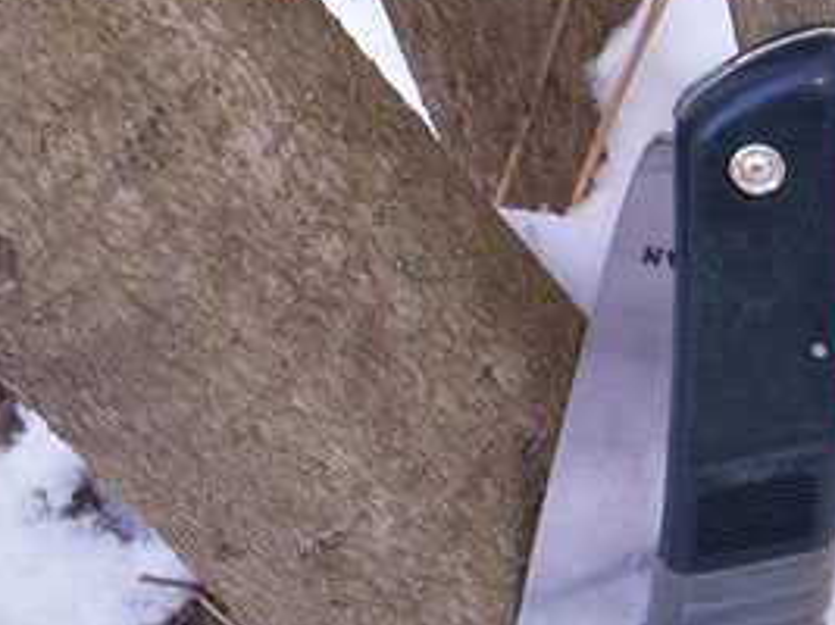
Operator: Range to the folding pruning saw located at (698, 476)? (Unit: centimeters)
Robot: 58.5
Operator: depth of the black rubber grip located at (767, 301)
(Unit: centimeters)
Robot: 56.5
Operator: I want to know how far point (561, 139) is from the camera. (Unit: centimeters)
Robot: 72.6
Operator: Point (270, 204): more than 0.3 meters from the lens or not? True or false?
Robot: True
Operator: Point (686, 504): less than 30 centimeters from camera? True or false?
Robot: False
